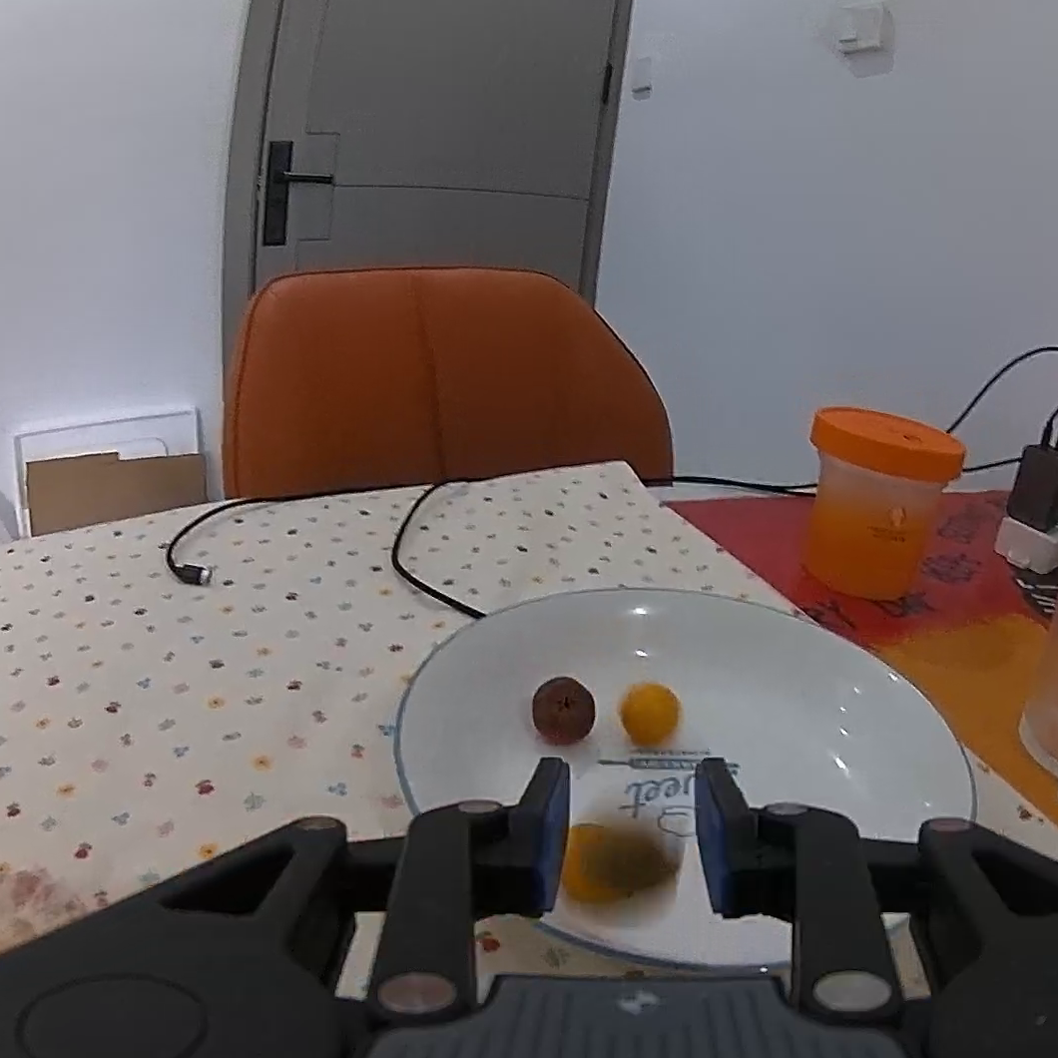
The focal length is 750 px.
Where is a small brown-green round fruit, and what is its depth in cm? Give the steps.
Position in the image: (563, 706)
Edges: (531, 711), (595, 711)
Span in pixels = 595 - 531 = 64 px
Physical span ≈ 2.5 cm
Distance from the camera = focal length * physical span / span in pixels = 750 * 2.5 / 64 = 29.3 cm
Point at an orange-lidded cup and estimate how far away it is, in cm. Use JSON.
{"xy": [884, 466], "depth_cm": 41.9}
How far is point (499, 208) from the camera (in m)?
1.516
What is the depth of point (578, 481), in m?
0.568
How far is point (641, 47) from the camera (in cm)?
137.6
